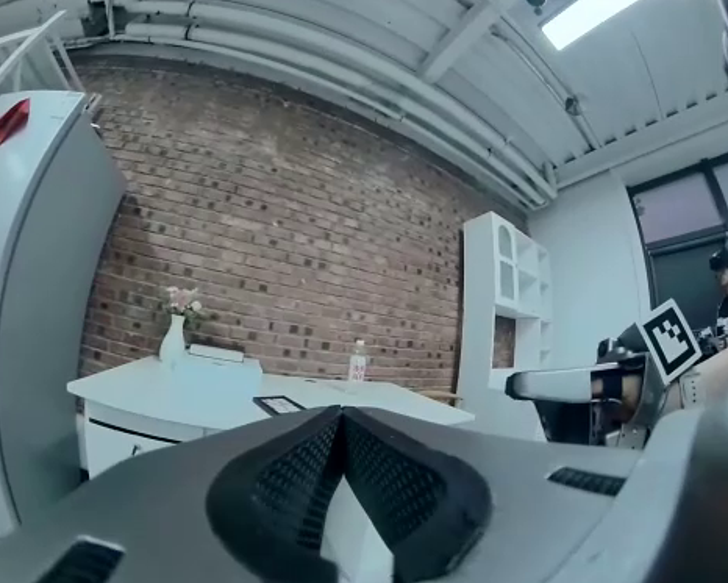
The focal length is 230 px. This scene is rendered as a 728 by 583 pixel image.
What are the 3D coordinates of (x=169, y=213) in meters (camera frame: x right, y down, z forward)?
(-0.953, -0.381, 0.912)

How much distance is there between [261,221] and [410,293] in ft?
3.231

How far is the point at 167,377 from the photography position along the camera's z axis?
2.068 ft

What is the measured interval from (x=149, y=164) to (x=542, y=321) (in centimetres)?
293.9

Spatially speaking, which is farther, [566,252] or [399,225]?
[566,252]

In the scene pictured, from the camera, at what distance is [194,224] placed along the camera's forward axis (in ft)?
3.176

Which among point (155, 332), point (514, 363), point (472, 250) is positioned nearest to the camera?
point (155, 332)

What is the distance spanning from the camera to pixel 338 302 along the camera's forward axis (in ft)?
4.180

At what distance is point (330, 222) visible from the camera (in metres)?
1.309

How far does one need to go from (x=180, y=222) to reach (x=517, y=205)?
10.300 feet

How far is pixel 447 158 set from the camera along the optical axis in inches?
75.75

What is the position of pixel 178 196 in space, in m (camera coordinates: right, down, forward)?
(-0.930, -0.479, 0.938)

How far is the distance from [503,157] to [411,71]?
1089 millimetres

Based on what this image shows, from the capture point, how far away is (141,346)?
0.801 m

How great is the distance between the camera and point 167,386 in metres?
0.556

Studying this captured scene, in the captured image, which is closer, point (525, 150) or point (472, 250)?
point (472, 250)

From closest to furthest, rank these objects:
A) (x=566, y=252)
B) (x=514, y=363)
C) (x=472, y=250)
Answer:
(x=472, y=250) < (x=514, y=363) < (x=566, y=252)

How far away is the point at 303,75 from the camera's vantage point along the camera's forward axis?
1.154m

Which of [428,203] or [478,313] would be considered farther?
[428,203]

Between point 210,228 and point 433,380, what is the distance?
1.610 m

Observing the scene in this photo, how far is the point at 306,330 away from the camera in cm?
117.6

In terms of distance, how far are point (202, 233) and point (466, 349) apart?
172.9 cm

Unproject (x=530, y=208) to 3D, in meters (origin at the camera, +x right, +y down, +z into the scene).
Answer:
(1.948, -0.942, 2.370)
